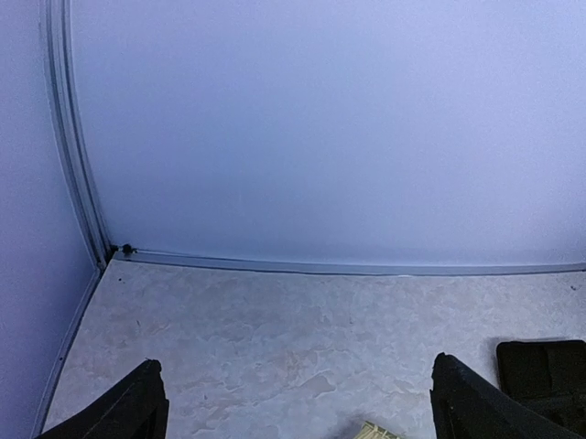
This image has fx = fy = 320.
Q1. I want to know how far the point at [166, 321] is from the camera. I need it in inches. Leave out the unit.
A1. 16.1

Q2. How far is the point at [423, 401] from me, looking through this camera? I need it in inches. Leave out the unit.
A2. 13.6

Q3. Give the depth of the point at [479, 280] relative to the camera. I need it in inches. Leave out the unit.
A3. 21.0

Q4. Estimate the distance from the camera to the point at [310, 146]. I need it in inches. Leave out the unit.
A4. 16.6

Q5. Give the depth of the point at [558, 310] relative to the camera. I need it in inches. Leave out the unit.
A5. 18.7

